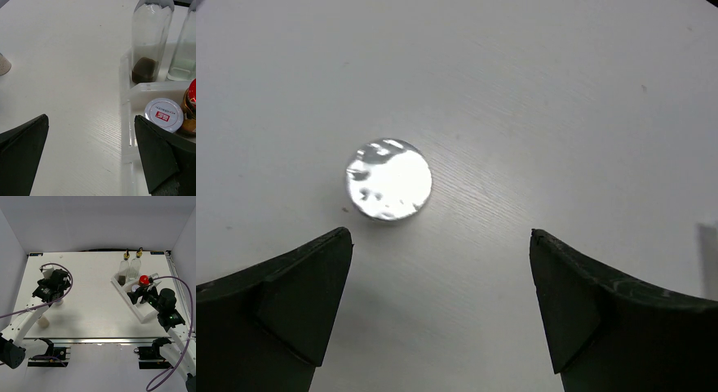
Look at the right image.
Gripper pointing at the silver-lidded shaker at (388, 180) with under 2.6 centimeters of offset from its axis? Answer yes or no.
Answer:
No
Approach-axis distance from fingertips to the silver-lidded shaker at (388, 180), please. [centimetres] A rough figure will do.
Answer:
6 centimeters
